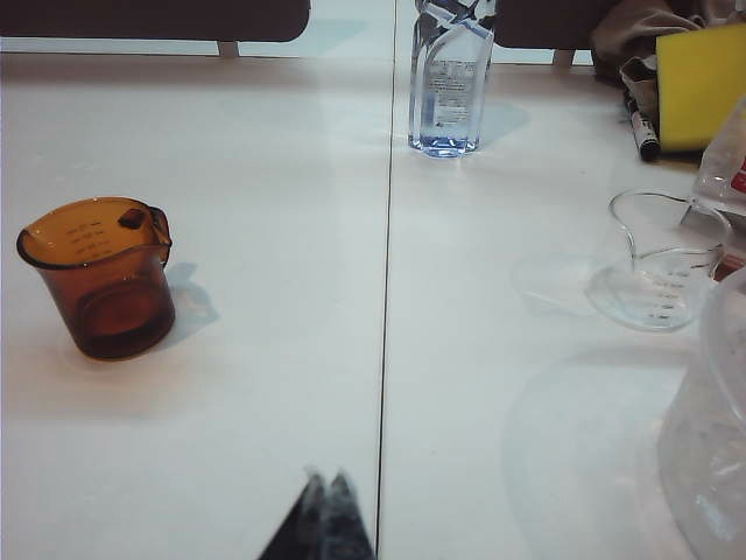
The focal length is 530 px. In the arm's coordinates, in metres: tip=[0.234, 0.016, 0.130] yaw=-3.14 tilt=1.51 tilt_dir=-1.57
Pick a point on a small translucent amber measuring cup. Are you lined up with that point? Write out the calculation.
Small translucent amber measuring cup: pixel (101, 273)
Where the gripper would land, going straight down: below the image
Error right in the image ~ -0.116 m
Error up in the image ~ 0.132 m
Image right, in the arm's axes = (cos(yaw), sin(yaw)) = (cos(-3.14), sin(-3.14)) = (-1.000, -0.002)
Image up, in the arm's axes = (-sin(yaw), cos(yaw)) = (0.002, -1.000)
Move = error right * image right + error up * image up = -0.116 * (-1.000, -0.002) + 0.132 * (0.002, -1.000) = (0.116, -0.132) m
Goal = tip + move = (0.234, 0.016) + (0.116, -0.132) = (0.350, -0.116) m
Length of the move = sqrt(0.116**2 + (-0.132)**2) = 0.176 m
Lined up (within 0.02 m)? 0.176 >= 0.02, so no
